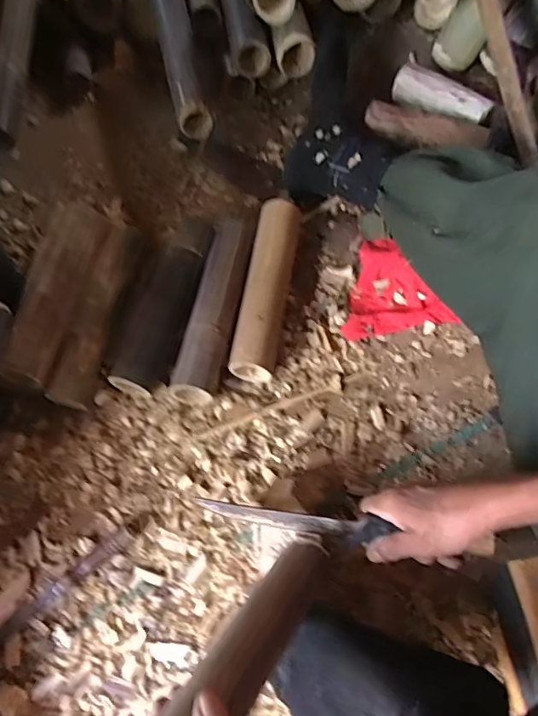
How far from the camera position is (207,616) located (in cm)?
55.0

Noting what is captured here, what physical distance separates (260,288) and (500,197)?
291 mm

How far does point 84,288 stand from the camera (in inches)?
27.29

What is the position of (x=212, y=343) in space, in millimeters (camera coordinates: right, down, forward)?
(-72, -12, 651)

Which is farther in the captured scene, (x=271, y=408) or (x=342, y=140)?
(x=342, y=140)

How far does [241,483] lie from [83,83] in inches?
29.23

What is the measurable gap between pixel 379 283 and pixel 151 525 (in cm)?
44.0

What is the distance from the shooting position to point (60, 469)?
0.649 meters

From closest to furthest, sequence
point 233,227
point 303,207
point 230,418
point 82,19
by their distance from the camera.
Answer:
point 230,418, point 233,227, point 303,207, point 82,19

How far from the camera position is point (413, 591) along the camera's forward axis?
53.9 centimetres

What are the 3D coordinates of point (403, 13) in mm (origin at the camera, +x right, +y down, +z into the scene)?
(231, -574, 935)

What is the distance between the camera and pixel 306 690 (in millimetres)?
449

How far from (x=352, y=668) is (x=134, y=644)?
0.256 meters

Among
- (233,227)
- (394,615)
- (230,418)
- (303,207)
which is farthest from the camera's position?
(303,207)

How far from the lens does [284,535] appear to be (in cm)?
54.0

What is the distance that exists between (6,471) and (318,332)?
0.452m

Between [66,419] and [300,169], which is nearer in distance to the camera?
[66,419]

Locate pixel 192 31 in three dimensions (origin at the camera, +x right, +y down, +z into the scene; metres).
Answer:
(-0.119, -0.506, 0.878)

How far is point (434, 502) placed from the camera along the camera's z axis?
442 millimetres

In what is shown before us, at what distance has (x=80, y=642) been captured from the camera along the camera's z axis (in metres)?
0.550

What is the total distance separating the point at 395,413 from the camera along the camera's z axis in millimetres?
649

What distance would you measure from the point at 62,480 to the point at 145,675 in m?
0.260
